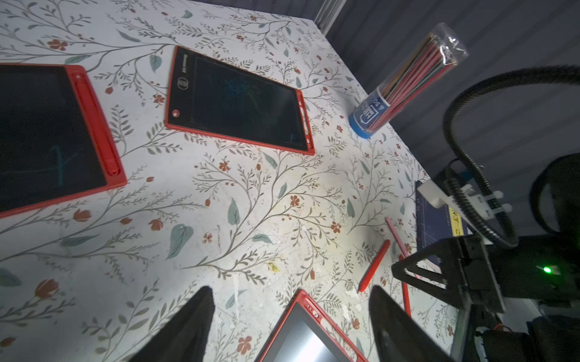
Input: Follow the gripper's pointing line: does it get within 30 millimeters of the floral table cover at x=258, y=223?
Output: nope
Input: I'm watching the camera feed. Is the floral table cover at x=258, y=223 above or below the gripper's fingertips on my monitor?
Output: above
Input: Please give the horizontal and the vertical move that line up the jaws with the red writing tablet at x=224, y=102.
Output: left by 95 millimeters, then up by 49 millimeters
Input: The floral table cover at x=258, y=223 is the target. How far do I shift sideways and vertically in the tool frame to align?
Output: left by 38 millimeters, then down by 68 millimeters
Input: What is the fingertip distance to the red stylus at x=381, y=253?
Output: approximately 280 millimeters
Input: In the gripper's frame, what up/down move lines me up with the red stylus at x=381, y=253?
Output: down by 157 millimeters
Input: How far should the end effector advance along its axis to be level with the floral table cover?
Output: approximately 139 millimeters
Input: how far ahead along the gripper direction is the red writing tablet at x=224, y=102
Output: approximately 253 millimeters
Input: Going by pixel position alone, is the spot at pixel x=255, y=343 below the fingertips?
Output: yep
